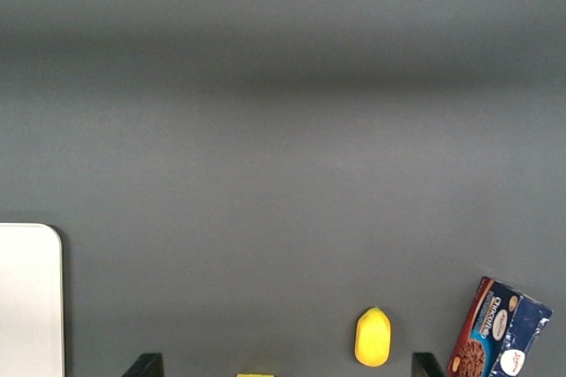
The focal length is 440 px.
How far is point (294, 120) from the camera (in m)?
0.604
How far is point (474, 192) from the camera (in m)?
0.602
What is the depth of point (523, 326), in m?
0.524
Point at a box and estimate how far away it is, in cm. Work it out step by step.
Position in the image: (505, 319)
Edge pixels: (461, 330), (525, 359)
Apparent size = √((525 − 461)² + (359 − 330)²) = 70 px
Actual size ≈ 8.9 cm
Depth = focal length × actual size ÷ apparent size = 440 × 8.9 ÷ 70 = 55.9 cm
